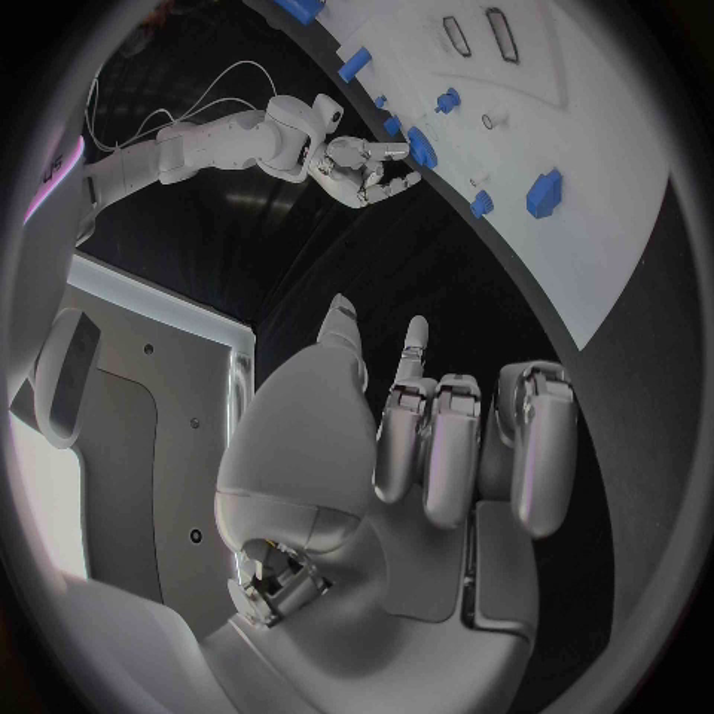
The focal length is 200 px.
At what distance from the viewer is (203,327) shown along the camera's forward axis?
143.1 centimetres

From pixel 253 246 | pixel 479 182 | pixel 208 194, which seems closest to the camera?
pixel 479 182

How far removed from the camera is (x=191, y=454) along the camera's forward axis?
43.18 inches

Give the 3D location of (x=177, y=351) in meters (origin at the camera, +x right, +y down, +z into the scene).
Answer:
(-1.494, -0.028, 1.254)

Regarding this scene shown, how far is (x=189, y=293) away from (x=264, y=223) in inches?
36.74

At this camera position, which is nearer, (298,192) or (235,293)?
(298,192)

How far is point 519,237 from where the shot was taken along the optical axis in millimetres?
152

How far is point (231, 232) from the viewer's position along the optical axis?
1.011m

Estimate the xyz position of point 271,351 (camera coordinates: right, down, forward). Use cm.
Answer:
(-63.1, -2.7, 135.9)

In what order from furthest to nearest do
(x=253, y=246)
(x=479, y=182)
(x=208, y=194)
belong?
(x=253, y=246) > (x=208, y=194) > (x=479, y=182)

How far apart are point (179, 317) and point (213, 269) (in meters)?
0.570

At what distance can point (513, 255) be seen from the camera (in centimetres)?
20.2

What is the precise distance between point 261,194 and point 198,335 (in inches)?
44.14

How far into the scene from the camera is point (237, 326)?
1609mm

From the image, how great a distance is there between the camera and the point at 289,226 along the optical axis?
3.511 ft

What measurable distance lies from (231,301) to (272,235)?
2.235 ft

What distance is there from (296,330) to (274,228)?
52.2cm

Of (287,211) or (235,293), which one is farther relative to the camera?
(235,293)

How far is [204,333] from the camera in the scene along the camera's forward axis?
56.10 inches

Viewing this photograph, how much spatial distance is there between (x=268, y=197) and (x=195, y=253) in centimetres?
66.1

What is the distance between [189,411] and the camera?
118.6 cm

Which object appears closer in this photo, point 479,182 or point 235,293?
point 479,182

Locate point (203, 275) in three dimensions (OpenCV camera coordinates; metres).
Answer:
(-1.184, -0.484, 1.208)
